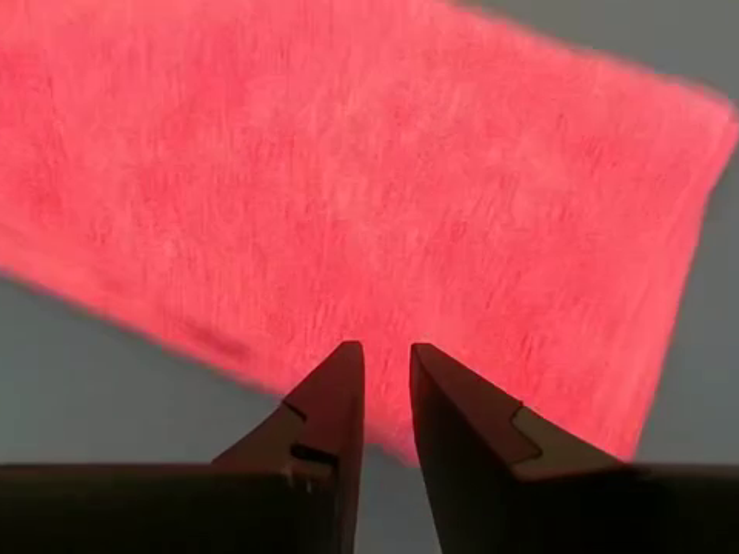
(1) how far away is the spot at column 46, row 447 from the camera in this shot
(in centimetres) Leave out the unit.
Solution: 13.3
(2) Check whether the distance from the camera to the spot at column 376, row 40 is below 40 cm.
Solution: Yes.
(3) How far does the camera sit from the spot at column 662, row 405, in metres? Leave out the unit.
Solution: 0.142
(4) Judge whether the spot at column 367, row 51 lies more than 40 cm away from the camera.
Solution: No.
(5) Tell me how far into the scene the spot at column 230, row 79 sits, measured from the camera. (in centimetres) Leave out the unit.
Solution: 17.6
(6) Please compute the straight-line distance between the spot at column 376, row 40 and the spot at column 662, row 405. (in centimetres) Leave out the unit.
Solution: 14.8
